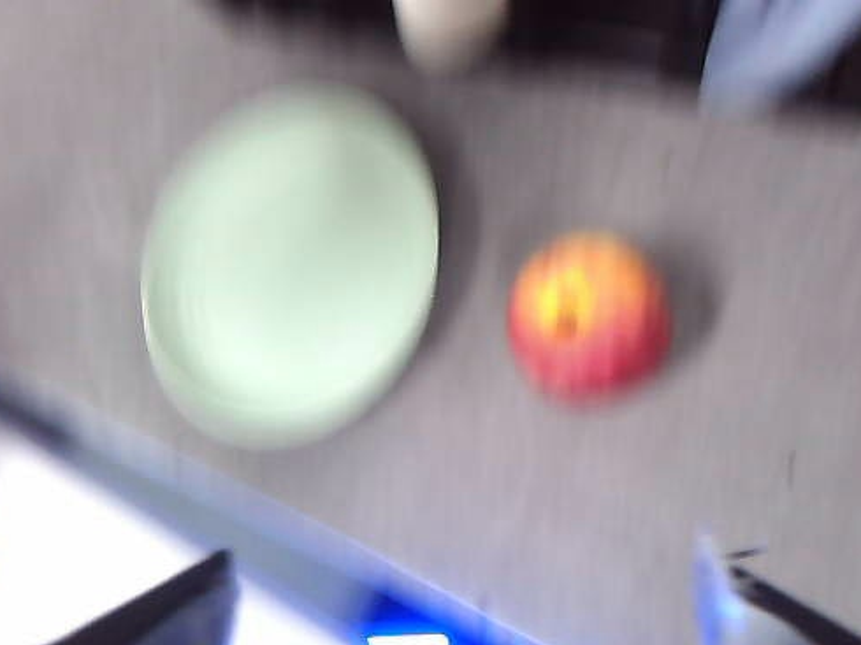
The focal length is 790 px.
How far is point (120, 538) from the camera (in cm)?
49.9
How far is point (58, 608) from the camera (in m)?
0.505
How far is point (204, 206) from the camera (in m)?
0.492
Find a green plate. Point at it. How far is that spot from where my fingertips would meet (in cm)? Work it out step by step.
Where the fingertips would meet: at (472, 572), depth ≈ 13.4 cm
Green plate: at (292, 253), depth ≈ 47.9 cm
Ahead = object depth - fingertip depth = 47.9 - 13.4 = 34.5 cm
Right of the fingertips ≈ -10.9 cm
Down from the fingertips ≈ -12.6 cm
Distance = sqrt(ahead^2 + right^2 + down^2) = sqrt(34.5^2 + (-10.9)^2 + (-12.6)^2) = 38.3 cm
